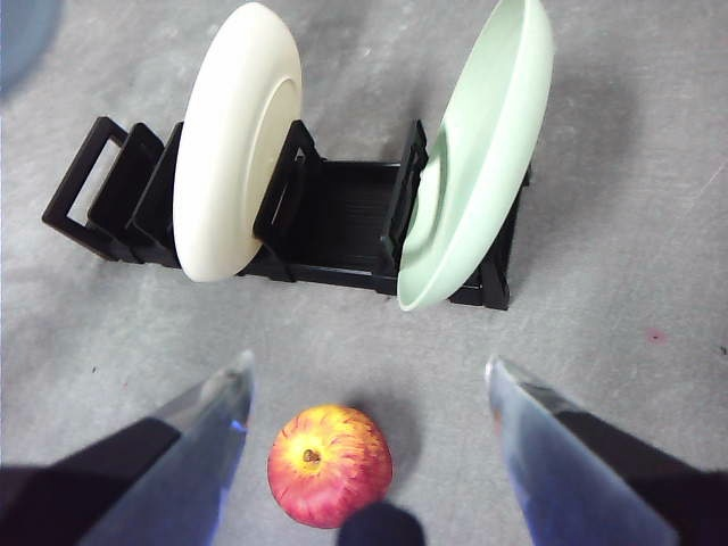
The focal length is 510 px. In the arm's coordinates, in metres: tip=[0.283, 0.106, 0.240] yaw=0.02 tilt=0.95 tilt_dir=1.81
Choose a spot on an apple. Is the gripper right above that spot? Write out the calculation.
Apple: pixel (331, 464)
Where the gripper would land: (475, 494)
Gap right in the image: about -0.074 m
Gap up in the image: about 0.010 m
Image right, in the arm's axes = (cos(yaw), sin(yaw)) = (cos(0.02), sin(0.02)) = (1.000, 0.020)
Image up, in the arm's axes = (-sin(yaw), cos(yaw)) = (-0.020, 1.000)
Move = gap right * image right + gap up * image up = -0.074 * (1.000, 0.020) + 0.010 * (-0.020, 1.000) = (-0.074, 0.009) m
Target = tip + move = (0.283, 0.106) + (-0.074, 0.009) = (0.209, 0.115) m
Distance to move = sqrt((-0.074)^2 + 0.009^2) = 0.075 m
Lined up (within 0.02 m)? 0.075 >= 0.02, so no
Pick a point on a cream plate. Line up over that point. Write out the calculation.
Cream plate: pixel (233, 141)
Where the gripper would land: (475, 494)
Gap right in the image: about -0.102 m
Gap up in the image: about 0.169 m
Image right, in the arm's axes = (cos(yaw), sin(yaw)) = (cos(0.02), sin(0.02)) = (1.000, 0.020)
Image up, in the arm's axes = (-sin(yaw), cos(yaw)) = (-0.020, 1.000)
Move = gap right * image right + gap up * image up = -0.102 * (1.000, 0.020) + 0.169 * (-0.020, 1.000) = (-0.105, 0.167) m
Target = tip + move = (0.283, 0.106) + (-0.105, 0.167) = (0.178, 0.273) m
Distance to move = sqrt((-0.105)^2 + 0.167^2) = 0.197 m
Already lined up (within 0.02 m)? 0.197 >= 0.02, so no
